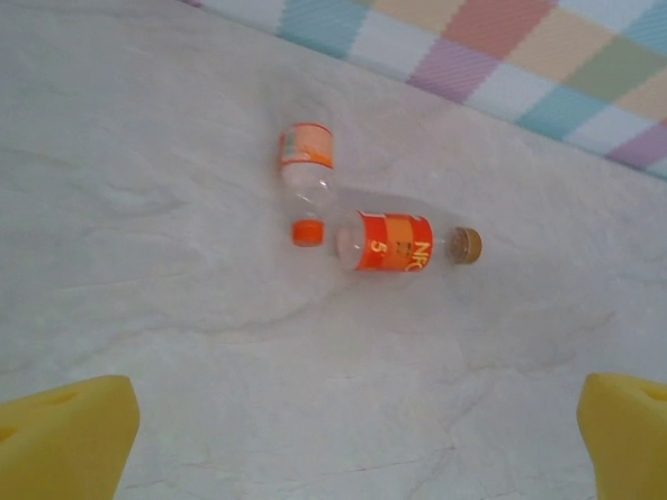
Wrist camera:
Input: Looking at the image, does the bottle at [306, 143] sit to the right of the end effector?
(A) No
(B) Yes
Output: A
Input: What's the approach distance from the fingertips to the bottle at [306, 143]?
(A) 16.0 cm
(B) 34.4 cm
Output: B
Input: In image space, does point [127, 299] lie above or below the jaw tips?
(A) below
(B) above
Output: B
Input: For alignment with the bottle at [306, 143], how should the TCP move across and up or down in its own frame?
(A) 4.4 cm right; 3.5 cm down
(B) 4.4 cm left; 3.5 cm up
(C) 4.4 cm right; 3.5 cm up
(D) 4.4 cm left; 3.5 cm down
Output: D
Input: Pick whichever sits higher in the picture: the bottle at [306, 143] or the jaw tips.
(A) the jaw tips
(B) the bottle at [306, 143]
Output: B
